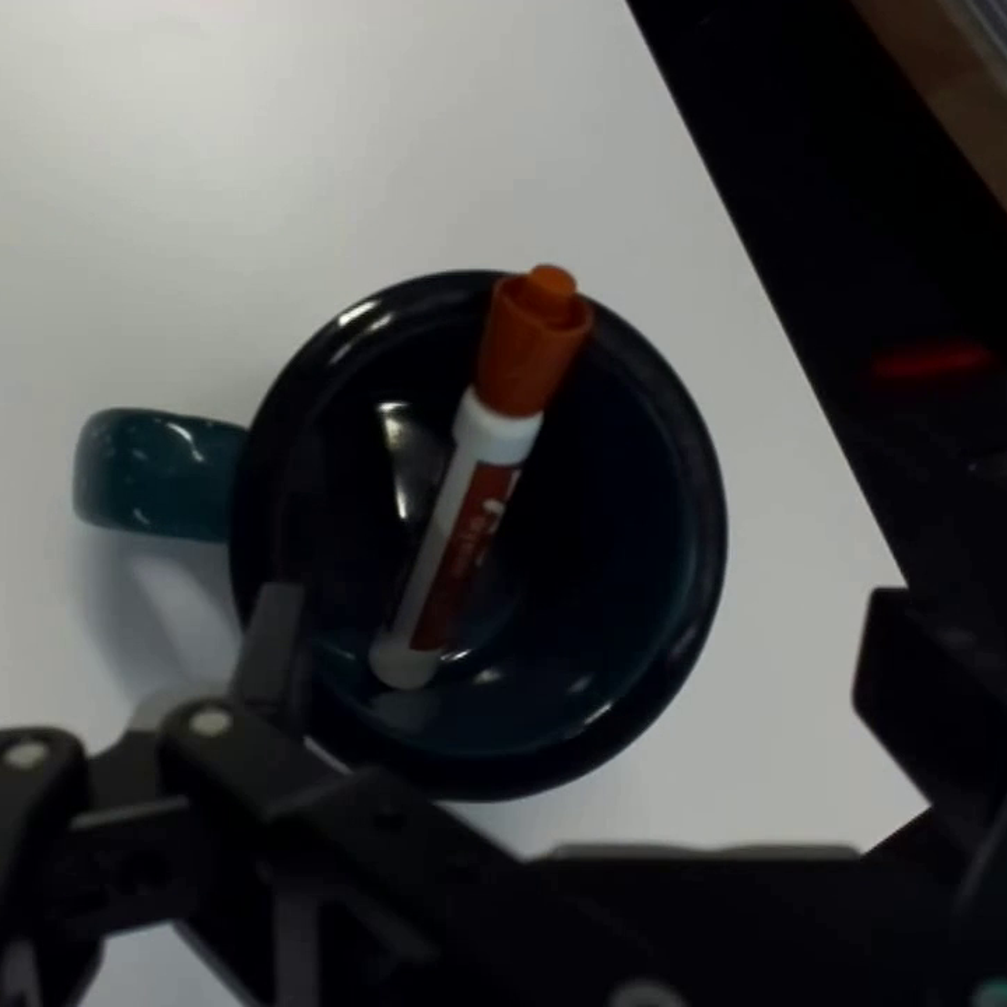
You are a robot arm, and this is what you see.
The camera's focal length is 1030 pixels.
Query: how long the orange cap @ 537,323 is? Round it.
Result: 3 centimeters.
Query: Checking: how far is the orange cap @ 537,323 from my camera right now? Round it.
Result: 19 centimeters.
